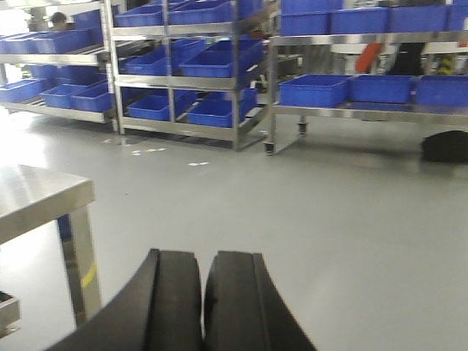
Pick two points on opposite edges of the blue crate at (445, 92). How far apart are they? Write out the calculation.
Actual size: about 18.9 cm
Edge pixels: (445, 105), (446, 77)
Size in pixels = sqrt((446 - 445)^2 + (105 - 77)^2) = 28 px
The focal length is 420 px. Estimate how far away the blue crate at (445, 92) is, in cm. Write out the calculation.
Depth = focal length * actual size / size in pixels = 420 * 18.9 / 28 = 283.5 cm
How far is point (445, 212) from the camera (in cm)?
216.6
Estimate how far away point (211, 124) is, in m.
3.49
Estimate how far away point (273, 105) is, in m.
3.17
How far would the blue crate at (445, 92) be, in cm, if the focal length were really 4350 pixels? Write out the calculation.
Depth = focal length * actual size / size in pixels = 4350 * 18.9 / 28 = 2936.2 cm
